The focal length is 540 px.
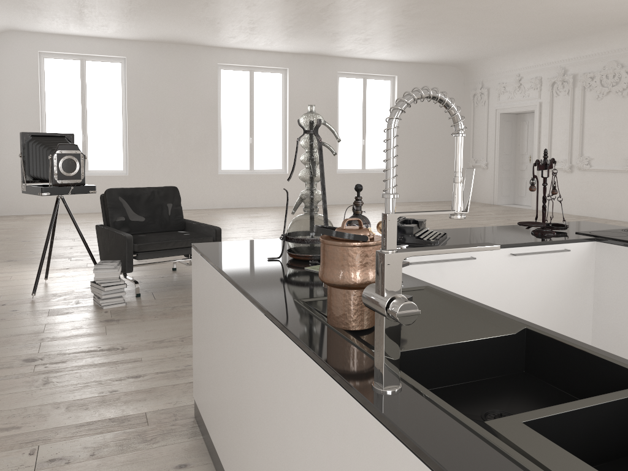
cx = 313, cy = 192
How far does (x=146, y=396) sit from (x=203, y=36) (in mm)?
9814

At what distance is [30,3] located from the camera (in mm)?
9131

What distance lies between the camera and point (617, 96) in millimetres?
11067

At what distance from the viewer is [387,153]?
101 cm

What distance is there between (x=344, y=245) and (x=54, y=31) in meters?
11.8

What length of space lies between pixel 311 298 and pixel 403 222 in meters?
1.38

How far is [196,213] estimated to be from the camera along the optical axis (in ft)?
39.4

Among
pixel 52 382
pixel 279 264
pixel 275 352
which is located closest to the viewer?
pixel 275 352

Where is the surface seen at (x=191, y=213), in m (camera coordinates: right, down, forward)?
(-2.68, 0.47, 11.89)

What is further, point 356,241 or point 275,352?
point 275,352

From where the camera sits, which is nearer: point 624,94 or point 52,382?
point 52,382

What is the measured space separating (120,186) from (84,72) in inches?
103

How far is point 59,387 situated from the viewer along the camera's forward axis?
10.1ft

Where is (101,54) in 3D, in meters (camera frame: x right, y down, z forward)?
(-4.64, -3.01, 11.85)

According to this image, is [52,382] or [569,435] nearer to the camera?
[569,435]

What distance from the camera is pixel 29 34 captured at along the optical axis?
37.1ft

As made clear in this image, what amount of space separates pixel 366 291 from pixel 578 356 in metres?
0.57

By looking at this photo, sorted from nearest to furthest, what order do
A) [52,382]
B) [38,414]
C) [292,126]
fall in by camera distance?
[38,414], [52,382], [292,126]

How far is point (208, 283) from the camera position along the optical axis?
91.3 inches

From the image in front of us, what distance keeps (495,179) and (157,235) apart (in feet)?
36.6

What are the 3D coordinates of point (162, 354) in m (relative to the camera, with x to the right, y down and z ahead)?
(-1.00, 1.08, 3.59)

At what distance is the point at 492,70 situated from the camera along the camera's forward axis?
14399 mm

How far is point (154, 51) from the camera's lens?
1227 cm
